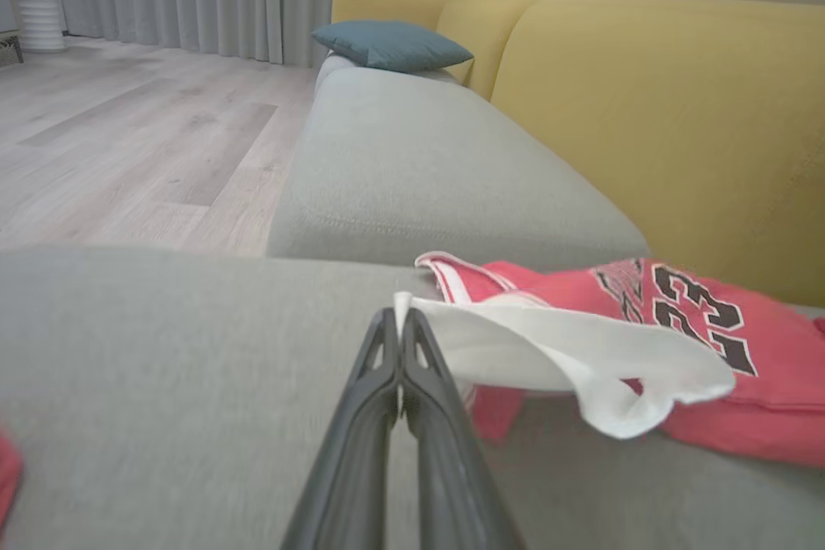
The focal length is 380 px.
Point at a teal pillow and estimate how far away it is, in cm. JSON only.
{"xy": [388, 46], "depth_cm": 135.0}
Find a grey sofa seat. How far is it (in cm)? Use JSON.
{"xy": [154, 362], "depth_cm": 20.9}
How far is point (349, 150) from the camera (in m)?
0.59
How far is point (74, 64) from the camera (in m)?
2.16
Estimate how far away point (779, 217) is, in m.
0.46
